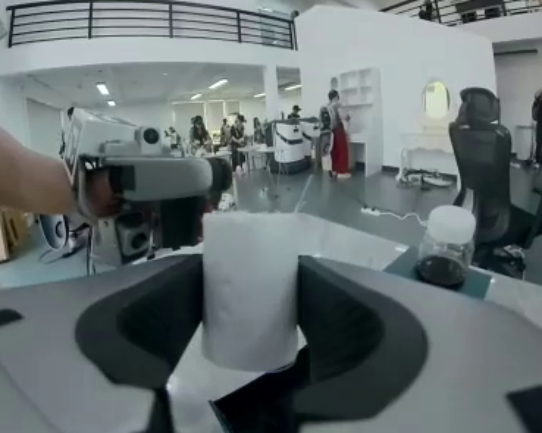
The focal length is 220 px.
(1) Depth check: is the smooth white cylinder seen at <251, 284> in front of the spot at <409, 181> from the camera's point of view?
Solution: Yes
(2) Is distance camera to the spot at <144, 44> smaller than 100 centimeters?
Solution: No
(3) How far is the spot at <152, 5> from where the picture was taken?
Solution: Around 239.1 centimeters
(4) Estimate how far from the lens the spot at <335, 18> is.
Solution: Around 305.4 centimeters
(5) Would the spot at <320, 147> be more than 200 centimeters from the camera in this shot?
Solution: Yes
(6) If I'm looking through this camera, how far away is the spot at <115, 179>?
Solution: Around 16.1 centimeters
